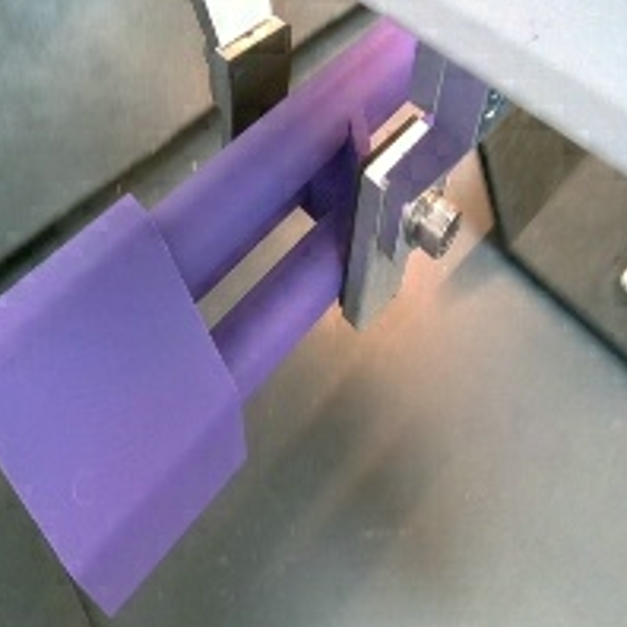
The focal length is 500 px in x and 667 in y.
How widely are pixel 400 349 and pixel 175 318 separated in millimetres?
129

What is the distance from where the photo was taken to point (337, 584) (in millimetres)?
169

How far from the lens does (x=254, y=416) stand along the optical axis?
0.642ft

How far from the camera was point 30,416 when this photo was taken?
0.284 ft

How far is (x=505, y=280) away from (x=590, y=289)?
0.034m

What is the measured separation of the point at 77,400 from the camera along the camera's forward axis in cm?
9.1

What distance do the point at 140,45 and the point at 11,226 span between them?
0.092m

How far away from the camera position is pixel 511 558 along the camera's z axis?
17.6 cm

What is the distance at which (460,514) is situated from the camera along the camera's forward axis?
182 millimetres

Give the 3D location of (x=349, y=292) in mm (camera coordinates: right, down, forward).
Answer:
(10, -4, 144)

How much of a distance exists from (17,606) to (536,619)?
16.6 cm

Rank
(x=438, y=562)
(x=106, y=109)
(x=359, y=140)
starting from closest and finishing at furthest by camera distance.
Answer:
(x=359, y=140), (x=438, y=562), (x=106, y=109)

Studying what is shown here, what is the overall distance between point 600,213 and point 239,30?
0.187 meters

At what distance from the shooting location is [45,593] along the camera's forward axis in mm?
148

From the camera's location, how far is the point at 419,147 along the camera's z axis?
0.126 metres

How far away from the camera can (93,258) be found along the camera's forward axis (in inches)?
3.72

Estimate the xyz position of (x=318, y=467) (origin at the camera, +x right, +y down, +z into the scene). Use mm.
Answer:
(2, 44, 188)

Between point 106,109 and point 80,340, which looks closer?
point 80,340

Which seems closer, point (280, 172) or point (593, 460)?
point (280, 172)

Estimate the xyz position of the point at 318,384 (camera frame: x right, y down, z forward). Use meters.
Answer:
(0.002, 0.022, 0.204)

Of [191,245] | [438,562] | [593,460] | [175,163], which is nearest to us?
[191,245]

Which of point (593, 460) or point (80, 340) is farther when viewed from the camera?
point (593, 460)

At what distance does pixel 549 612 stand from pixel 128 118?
0.239 metres
